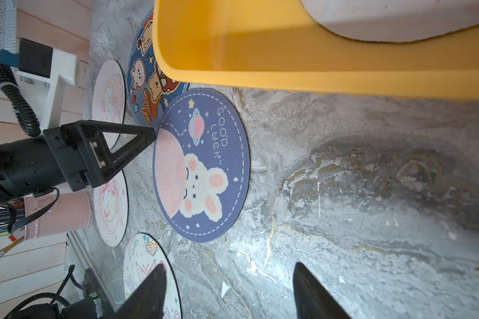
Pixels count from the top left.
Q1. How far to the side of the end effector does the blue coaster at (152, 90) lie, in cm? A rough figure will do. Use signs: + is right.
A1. -13

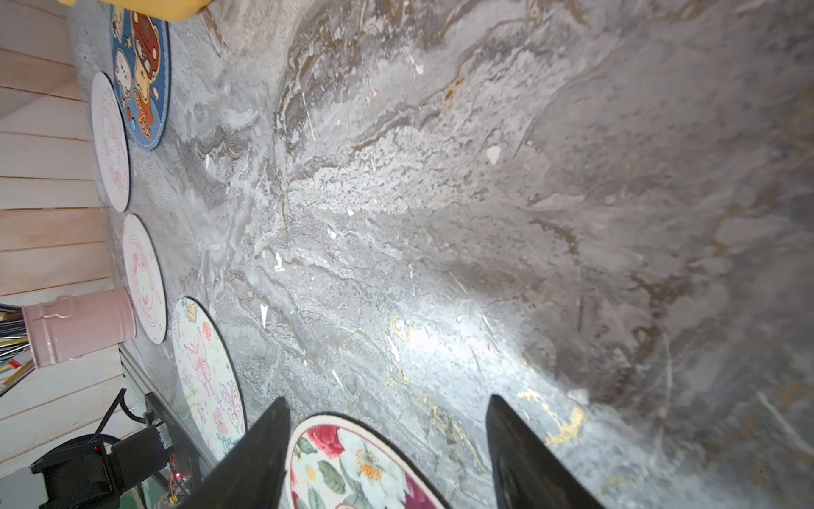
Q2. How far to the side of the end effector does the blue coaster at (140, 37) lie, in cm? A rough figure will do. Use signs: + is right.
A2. -27

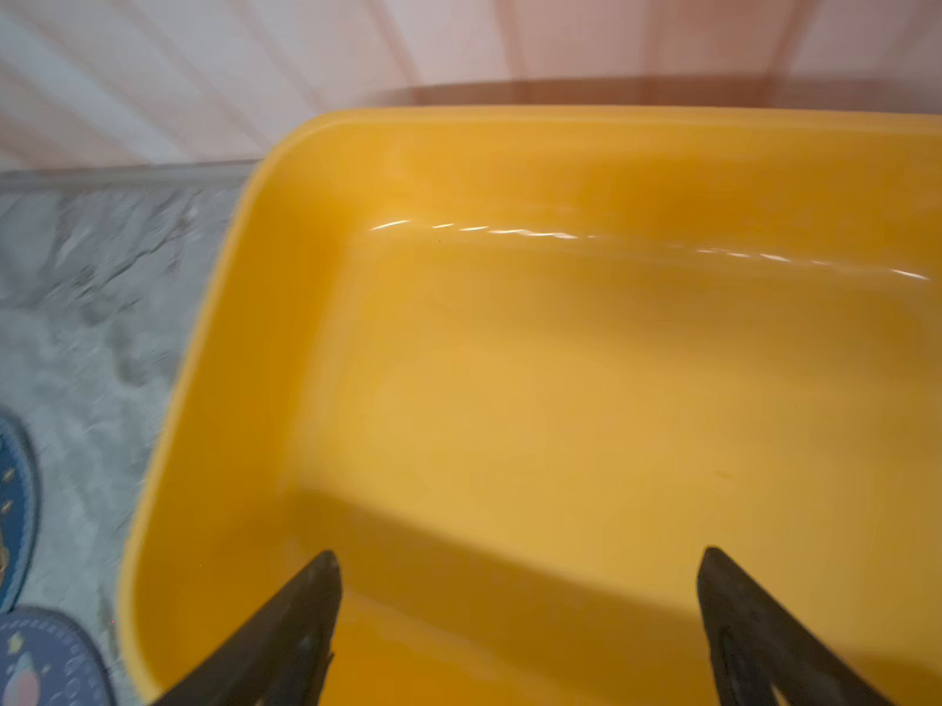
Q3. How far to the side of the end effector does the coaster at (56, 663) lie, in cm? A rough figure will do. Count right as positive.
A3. -30

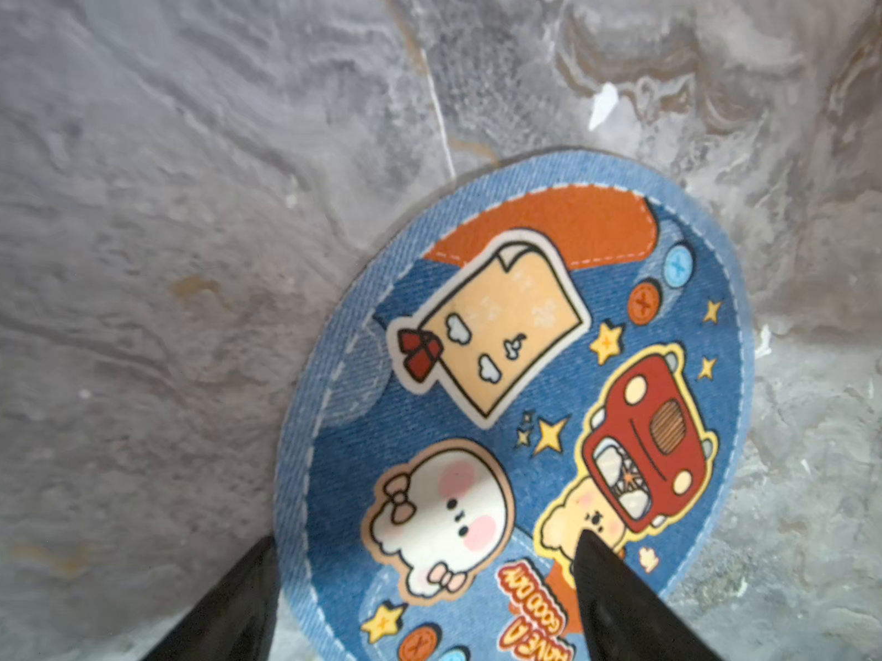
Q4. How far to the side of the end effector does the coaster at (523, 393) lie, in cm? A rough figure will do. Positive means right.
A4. +3

